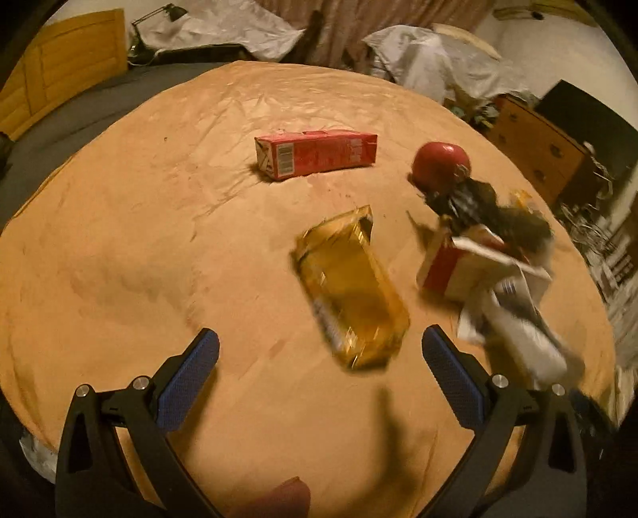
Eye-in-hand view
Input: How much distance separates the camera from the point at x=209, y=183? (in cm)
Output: Judging by eye, the point at x=209, y=183 is 21.1cm from the camera.
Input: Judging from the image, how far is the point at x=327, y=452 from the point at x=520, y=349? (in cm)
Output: Taking depth into account, the point at x=327, y=452 and the point at x=520, y=349 are 14.7cm apart.
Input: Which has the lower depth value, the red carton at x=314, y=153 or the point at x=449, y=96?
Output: Depth-wise, of the red carton at x=314, y=153 and the point at x=449, y=96, the nearer is the red carton at x=314, y=153.
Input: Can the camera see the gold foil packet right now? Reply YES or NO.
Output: YES
